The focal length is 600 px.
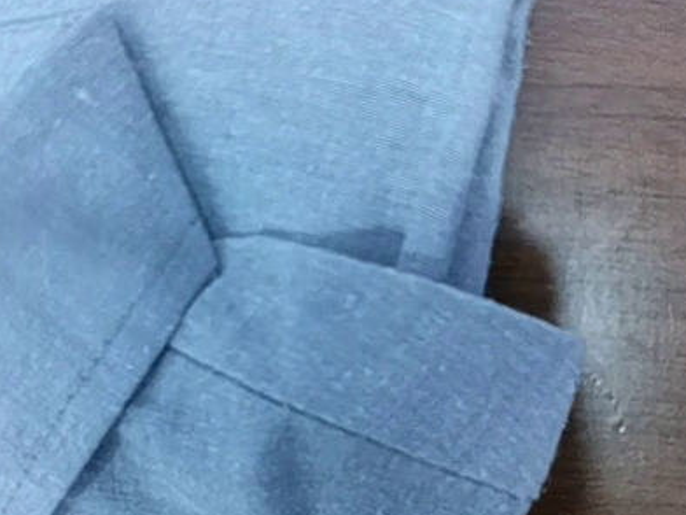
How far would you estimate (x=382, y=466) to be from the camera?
8.1cm

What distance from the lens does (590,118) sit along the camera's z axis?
0.092 metres

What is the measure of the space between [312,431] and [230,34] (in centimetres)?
7.0

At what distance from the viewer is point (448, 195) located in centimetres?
9.1

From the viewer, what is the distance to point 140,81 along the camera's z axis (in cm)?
10.5

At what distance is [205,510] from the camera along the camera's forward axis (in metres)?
0.089

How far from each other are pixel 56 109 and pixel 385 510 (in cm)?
9.2

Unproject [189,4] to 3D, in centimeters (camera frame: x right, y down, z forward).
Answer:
(-2.9, -4.9, 10.5)

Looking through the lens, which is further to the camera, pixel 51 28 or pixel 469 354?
pixel 51 28

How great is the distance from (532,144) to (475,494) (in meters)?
0.056

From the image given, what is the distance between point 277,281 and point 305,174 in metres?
0.018

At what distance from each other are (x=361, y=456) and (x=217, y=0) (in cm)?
8.4

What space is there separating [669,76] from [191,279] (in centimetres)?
8.8

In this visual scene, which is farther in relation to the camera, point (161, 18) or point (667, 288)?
point (161, 18)

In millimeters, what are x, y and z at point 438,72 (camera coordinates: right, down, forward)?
(15, -30, 94)

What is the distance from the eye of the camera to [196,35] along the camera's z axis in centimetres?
10.4

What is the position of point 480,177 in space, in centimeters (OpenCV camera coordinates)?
(2.2, -1.3, 9.2)

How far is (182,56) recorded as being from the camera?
104mm

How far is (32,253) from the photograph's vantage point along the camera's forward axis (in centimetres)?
10.0

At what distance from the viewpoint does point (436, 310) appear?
82 millimetres
